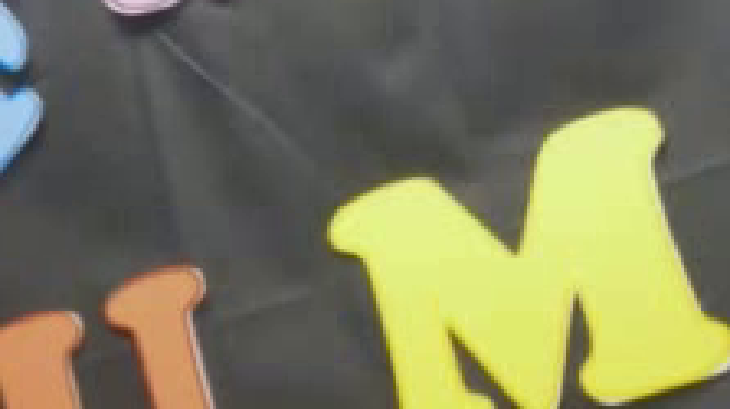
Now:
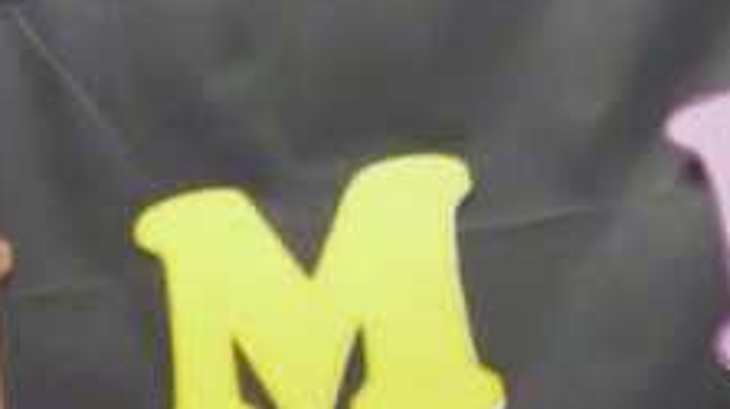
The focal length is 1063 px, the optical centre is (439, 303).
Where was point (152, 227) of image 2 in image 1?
[345, 228]
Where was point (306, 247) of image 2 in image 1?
[506, 223]
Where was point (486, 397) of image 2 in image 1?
[717, 348]
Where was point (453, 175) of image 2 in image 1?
[643, 126]
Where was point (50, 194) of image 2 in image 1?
[234, 212]
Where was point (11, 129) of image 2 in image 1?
[182, 154]
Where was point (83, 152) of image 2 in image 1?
[260, 164]
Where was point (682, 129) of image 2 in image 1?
out of view
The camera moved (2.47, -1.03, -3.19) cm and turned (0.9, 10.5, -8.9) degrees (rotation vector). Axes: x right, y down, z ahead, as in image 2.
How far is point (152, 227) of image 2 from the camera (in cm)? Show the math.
Match in image 1: (345, 228)
Lens distortion: too large to triangulate
Depth ≈ 104.1 cm
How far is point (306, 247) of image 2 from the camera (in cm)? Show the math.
Match in image 1: (506, 223)
Lens distortion: too large to triangulate
Depth ≈ 102.9 cm
